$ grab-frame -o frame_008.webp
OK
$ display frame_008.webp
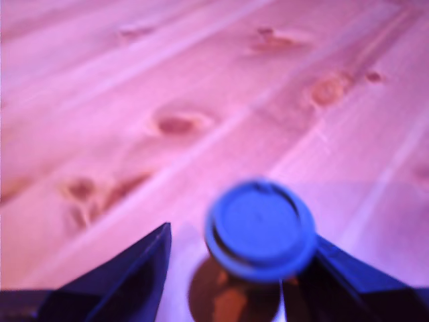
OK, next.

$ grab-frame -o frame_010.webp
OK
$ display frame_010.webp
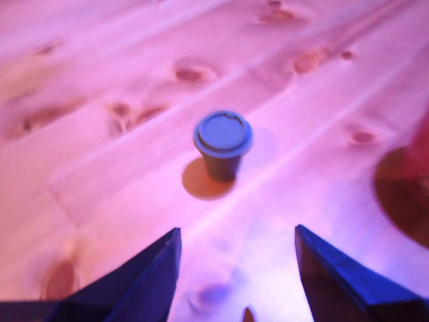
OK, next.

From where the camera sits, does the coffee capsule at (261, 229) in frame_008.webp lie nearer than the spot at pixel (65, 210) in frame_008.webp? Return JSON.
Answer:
{"value": true}
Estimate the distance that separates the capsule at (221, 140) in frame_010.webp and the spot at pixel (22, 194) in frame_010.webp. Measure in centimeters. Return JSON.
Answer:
{"value_cm": 13.7}
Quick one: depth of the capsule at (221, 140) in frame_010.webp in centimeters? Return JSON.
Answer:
{"value_cm": 19.3}
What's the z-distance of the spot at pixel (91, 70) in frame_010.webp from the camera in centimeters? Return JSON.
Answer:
{"value_cm": 29.7}
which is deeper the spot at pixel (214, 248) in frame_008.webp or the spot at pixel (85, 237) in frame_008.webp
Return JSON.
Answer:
{"value": "spot at pixel (85, 237) in frame_008.webp"}
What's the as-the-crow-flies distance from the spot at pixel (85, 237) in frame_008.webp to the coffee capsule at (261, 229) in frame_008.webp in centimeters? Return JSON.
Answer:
{"value_cm": 9.0}
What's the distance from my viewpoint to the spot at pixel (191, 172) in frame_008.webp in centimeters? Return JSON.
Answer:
{"value_cm": 16.8}
